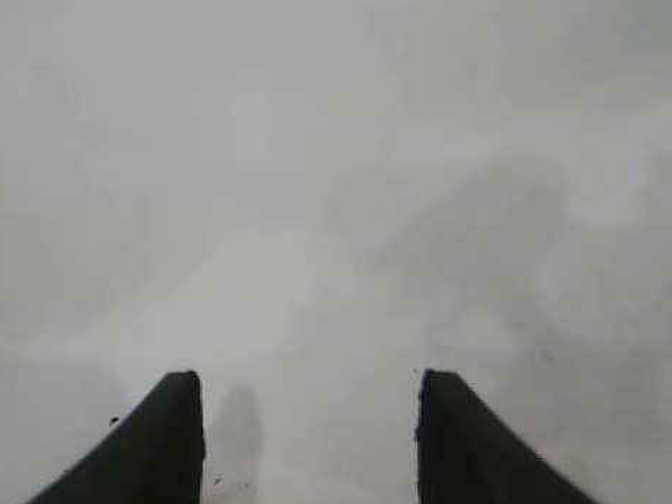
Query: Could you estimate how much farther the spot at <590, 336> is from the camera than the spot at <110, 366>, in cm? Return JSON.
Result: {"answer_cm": 4.9}
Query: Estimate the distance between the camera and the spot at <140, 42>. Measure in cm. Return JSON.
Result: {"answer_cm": 28.7}
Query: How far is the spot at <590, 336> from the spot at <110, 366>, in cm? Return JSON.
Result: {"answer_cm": 18.3}
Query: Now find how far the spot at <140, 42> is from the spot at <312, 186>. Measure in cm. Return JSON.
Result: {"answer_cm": 8.7}
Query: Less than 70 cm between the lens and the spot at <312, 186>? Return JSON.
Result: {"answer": true}
